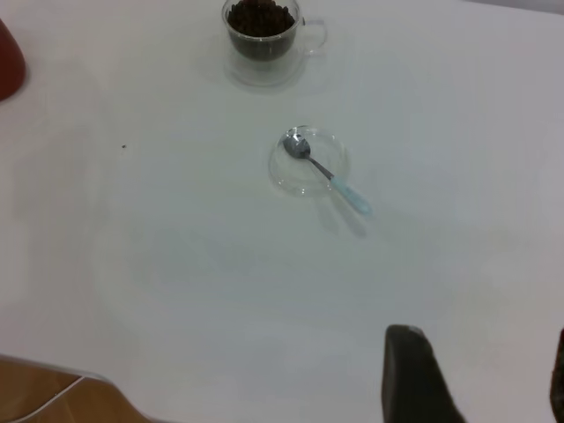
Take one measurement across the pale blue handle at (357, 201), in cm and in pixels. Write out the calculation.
Actual span ≈ 5.6 cm
Edges: (333, 177), (370, 215)
Span in the image = sqrt((370 - 333)^2 + (215 - 177)^2) = 53 px
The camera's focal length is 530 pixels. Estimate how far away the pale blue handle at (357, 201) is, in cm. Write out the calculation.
Distance from the camera = focal length * actual span / span in the image = 530 * 5.6 / 53 = 56.0 cm
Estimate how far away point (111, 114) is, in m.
0.605
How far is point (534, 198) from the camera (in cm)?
55.2
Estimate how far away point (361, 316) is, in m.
0.485
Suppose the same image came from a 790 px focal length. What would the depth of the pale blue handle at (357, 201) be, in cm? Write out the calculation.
Distance from the camera = focal length * actual span / span in the image = 790 * 5.6 / 53 = 83.5 cm
